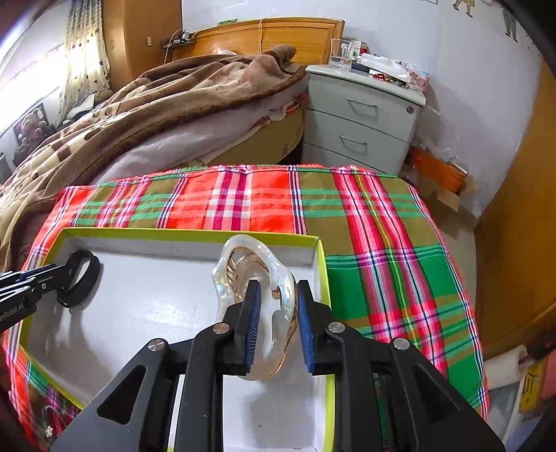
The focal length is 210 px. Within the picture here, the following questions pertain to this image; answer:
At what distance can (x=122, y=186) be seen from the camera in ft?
0.782

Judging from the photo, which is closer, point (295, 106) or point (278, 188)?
point (278, 188)

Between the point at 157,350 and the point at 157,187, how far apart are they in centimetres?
22.0

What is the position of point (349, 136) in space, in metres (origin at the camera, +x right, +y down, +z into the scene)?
(0.251, -0.337, 0.656)

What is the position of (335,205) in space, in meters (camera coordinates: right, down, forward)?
(0.061, -0.029, 0.214)

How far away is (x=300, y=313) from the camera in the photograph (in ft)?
0.318

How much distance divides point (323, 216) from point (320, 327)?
0.139 meters

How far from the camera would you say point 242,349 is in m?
0.072

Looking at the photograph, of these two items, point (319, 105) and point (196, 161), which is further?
point (319, 105)

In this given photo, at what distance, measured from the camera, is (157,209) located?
0.203m

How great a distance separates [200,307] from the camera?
145 millimetres

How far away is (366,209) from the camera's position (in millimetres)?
211

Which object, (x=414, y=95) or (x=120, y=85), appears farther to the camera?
(x=120, y=85)

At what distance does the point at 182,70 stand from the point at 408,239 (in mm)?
1342

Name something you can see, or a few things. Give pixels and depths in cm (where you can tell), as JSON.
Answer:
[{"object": "red-green plaid cloth", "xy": [382, 243], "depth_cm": 18.3}, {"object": "black wristband", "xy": [87, 275]}, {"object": "clear plastic pouch", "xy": [240, 257]}, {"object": "grey nightstand", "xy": [358, 115], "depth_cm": 58.6}, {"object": "paper roll", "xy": [507, 369]}]

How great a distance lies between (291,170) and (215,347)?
0.702ft

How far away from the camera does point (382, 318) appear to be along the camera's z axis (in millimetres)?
141

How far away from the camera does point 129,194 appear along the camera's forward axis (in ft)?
0.738
